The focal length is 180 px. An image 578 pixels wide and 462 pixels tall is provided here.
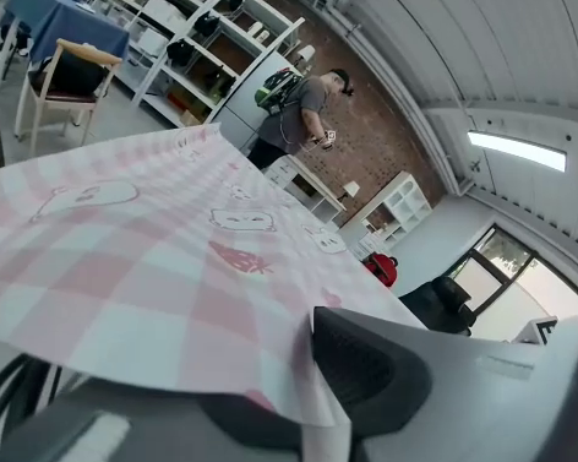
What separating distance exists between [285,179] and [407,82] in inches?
95.98

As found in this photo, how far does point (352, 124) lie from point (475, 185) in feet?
8.707

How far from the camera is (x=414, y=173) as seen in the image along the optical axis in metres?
2.798

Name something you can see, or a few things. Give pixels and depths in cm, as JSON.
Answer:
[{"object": "person", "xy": [304, 114], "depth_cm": 126.5}]

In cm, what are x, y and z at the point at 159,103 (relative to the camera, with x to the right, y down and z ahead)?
(-158.5, -149.5, 170.7)

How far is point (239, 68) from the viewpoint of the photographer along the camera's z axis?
192.2cm

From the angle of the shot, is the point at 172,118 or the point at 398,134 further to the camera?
the point at 398,134

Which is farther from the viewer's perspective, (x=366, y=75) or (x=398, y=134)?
(x=398, y=134)

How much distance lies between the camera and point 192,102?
202.0 cm

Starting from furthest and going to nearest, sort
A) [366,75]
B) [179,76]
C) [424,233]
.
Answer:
1. [424,233]
2. [366,75]
3. [179,76]

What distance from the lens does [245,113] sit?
1.844 m

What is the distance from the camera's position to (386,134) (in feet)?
8.121

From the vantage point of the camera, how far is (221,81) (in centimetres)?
156.4

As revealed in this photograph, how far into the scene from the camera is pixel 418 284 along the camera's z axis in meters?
2.719

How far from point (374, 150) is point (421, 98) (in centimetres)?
115.4

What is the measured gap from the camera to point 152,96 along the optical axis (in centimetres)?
166.8

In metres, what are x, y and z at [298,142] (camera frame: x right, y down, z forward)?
(0.070, -0.742, 1.451)

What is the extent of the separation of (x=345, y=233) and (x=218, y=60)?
3.076m
